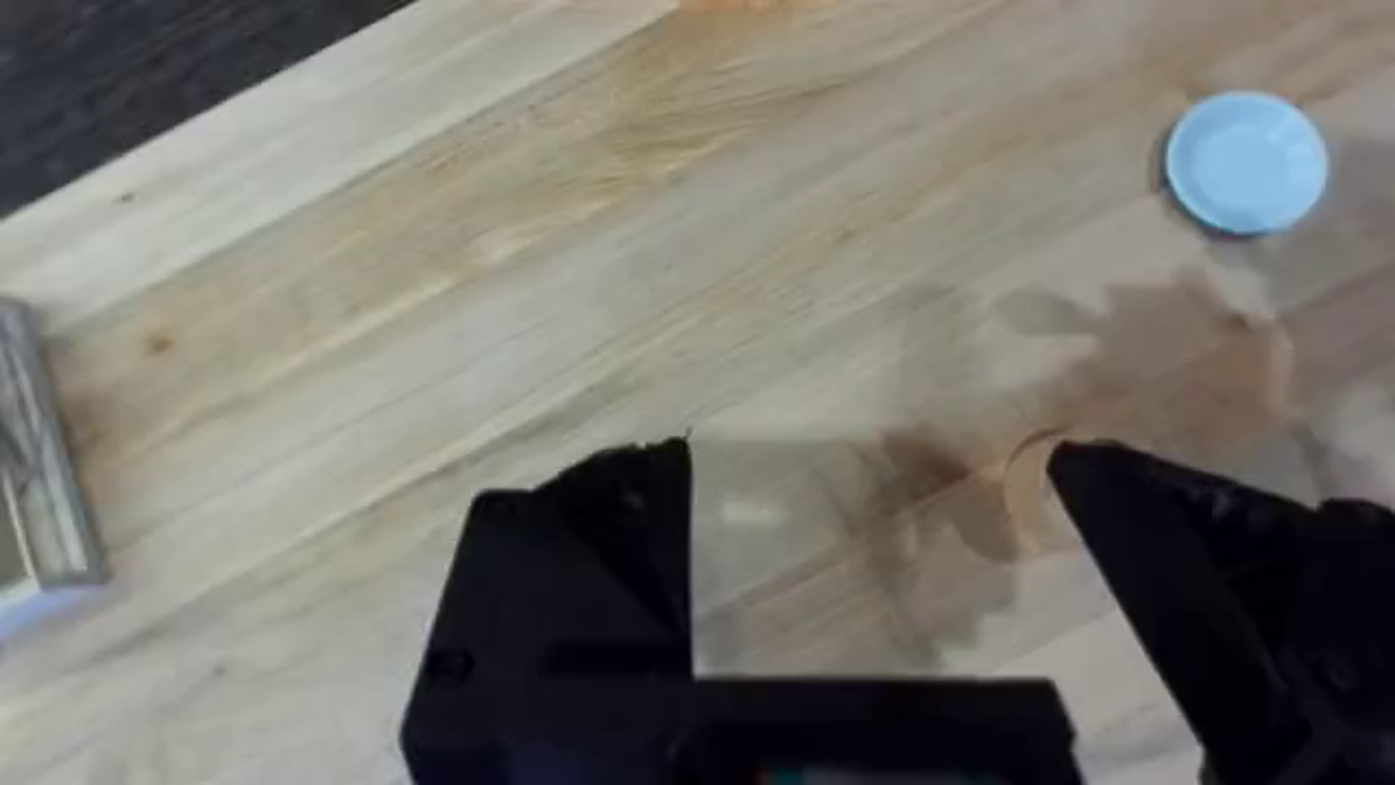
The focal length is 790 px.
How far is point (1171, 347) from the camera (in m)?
0.417
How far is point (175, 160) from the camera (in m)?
0.491
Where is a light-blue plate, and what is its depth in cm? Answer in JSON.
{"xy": [1247, 151], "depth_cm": 42.4}
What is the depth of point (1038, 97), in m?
0.445
